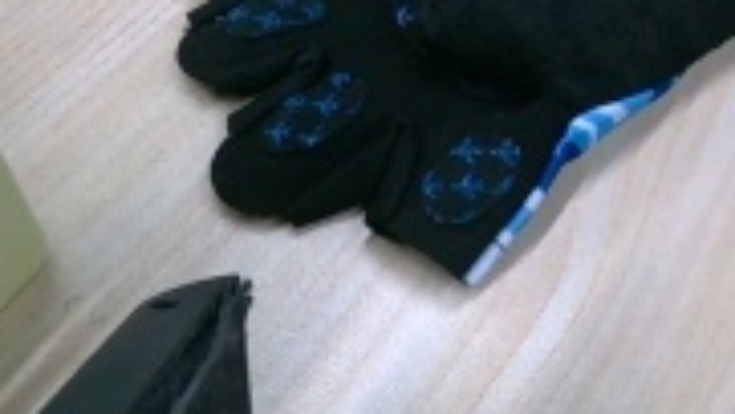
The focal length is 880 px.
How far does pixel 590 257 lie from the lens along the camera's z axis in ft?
0.47

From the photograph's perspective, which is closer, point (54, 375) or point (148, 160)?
point (54, 375)

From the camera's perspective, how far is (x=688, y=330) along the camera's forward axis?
0.14 meters

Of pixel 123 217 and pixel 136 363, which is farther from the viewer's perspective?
pixel 123 217

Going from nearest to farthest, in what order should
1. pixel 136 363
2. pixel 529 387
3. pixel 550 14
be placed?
pixel 136 363 < pixel 529 387 < pixel 550 14

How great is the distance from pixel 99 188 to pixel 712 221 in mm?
104

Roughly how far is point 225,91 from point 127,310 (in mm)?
44

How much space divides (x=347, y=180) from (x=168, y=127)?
34mm

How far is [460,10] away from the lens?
0.16 m

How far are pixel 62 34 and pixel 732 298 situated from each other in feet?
0.42

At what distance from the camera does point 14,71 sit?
166mm

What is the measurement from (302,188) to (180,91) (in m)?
0.03

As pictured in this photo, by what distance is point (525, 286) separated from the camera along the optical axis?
0.462ft

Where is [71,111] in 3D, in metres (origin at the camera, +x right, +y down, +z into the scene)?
(-0.051, -0.016, 0.161)

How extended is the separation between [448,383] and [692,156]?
0.204 feet

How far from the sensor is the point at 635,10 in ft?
0.52

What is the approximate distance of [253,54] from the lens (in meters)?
0.16

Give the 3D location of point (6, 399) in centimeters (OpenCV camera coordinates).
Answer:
(-5.2, 2.8, 13.3)

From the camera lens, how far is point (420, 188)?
5.76 inches

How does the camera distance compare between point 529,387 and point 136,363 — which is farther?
point 529,387

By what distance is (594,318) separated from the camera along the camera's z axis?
0.450 feet

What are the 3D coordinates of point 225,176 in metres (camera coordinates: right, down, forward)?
(-0.023, -0.005, 0.150)

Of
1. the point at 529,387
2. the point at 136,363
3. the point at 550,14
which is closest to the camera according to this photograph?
the point at 136,363
